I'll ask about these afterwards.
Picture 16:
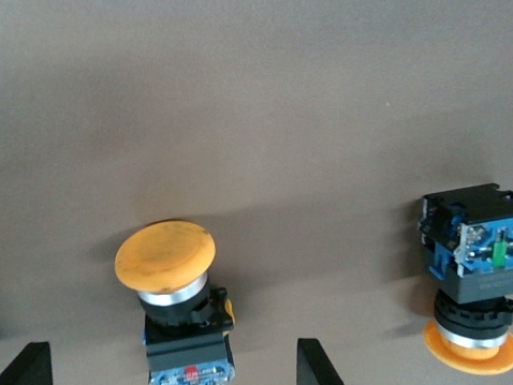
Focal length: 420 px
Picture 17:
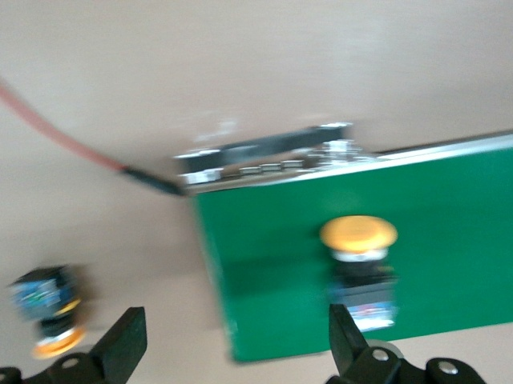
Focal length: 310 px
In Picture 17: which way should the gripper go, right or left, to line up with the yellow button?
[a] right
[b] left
a
